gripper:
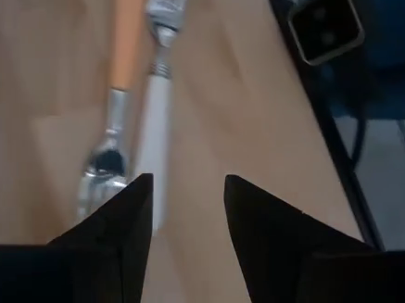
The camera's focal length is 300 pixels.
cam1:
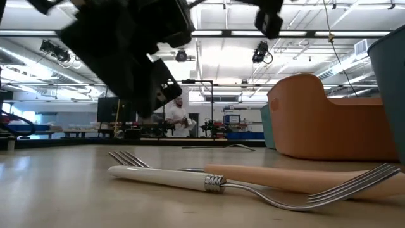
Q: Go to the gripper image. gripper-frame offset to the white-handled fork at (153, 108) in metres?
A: Left by 0.018 m, up by 0.013 m and forward by 0.071 m.
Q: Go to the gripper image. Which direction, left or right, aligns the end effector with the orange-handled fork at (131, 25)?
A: Left.
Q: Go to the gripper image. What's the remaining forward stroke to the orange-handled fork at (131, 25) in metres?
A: 0.092 m.
